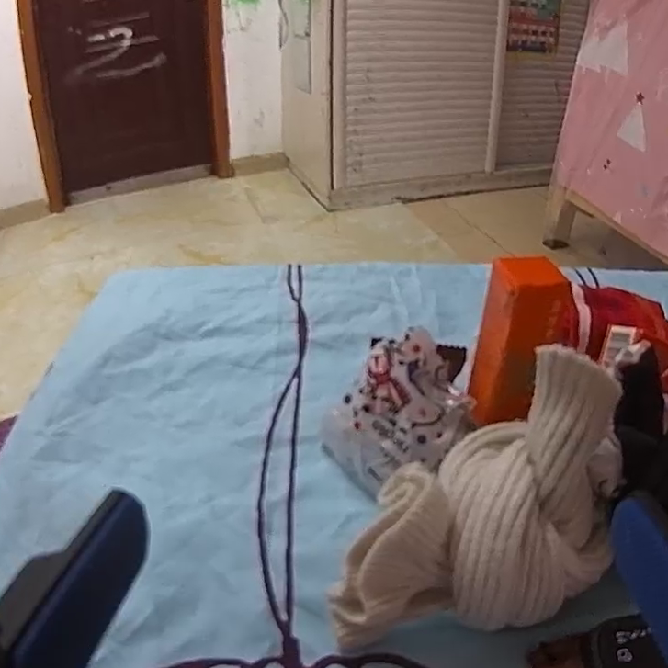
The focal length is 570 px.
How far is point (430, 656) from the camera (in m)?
0.18
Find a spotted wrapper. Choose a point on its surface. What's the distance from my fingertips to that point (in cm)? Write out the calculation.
Where the fingertips would meet: at (378, 495), depth ~ 13.1 cm
Spotted wrapper: at (393, 409), depth ~ 22.9 cm
Ahead = object depth - fingertip depth = 22.9 - 13.1 = 9.8 cm
Right of the fingertips ~ 0.6 cm
Down from the fingertips ~ -1.0 cm
Total distance = sqrt(ahead**2 + right**2 + down**2) = sqrt(9.8**2 + 0.6**2 + (-1.0)**2) = 9.9 cm
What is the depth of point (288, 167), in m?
2.67
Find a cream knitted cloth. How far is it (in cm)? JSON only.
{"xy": [509, 512], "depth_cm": 16.5}
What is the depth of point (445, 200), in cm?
240.0
